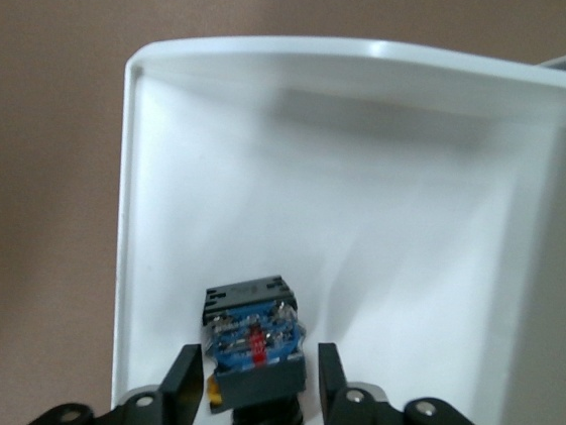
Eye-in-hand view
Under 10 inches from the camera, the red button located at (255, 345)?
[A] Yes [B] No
A
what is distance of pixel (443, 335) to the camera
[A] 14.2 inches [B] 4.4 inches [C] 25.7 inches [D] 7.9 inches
D
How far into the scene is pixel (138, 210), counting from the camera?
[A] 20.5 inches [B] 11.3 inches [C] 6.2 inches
C
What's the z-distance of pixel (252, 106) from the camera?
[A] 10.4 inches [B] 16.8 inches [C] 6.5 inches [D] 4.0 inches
C
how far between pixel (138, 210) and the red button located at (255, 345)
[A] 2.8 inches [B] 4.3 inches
A
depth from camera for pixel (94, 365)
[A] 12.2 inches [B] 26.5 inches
A
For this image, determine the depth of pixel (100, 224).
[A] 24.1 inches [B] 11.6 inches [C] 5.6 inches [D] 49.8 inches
B
